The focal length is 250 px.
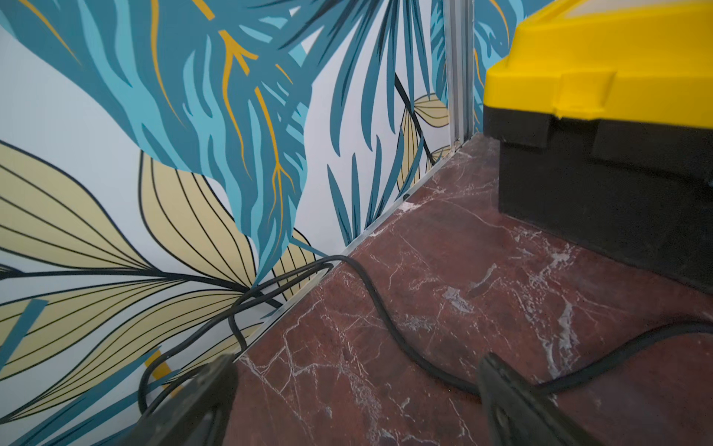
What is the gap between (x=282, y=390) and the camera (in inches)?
9.16

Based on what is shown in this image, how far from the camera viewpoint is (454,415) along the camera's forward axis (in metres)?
0.184

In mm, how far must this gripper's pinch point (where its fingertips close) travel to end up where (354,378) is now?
150

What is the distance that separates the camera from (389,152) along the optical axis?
0.407 m

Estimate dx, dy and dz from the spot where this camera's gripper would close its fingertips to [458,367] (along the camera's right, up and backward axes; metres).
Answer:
(0.083, -0.061, -0.109)

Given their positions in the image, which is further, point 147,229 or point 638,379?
point 147,229

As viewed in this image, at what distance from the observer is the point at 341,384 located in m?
0.222

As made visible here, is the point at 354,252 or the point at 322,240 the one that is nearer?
the point at 354,252

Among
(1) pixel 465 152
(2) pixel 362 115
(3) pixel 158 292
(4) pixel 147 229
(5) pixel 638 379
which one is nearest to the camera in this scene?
(5) pixel 638 379

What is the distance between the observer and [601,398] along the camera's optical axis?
168mm

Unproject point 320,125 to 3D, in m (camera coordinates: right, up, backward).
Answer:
(-0.045, 0.113, -0.314)

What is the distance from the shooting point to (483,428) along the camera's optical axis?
174 millimetres

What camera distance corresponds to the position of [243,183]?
10.81 inches

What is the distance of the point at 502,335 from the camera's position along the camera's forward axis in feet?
0.693

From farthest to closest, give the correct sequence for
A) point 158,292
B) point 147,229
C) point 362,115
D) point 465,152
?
point 465,152
point 362,115
point 158,292
point 147,229

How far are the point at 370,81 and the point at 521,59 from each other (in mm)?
195

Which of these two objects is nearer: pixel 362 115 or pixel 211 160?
pixel 211 160

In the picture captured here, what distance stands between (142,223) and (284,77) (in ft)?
0.635

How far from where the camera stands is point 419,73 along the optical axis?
0.399 metres

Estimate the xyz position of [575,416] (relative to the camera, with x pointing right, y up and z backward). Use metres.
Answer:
(0.145, -0.121, -0.165)

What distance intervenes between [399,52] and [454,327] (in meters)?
0.344

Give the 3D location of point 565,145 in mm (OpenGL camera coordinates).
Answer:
(164, 56, -196)

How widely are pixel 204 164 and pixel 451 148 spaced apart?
44.4 centimetres

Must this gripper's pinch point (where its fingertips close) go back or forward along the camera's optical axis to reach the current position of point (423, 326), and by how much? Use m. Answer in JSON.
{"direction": "forward", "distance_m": 0.141}

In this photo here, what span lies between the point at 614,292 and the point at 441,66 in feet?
1.256

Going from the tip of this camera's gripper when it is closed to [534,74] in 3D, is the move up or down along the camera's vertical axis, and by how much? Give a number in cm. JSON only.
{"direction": "up", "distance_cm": 15.1}

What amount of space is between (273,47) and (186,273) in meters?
0.239
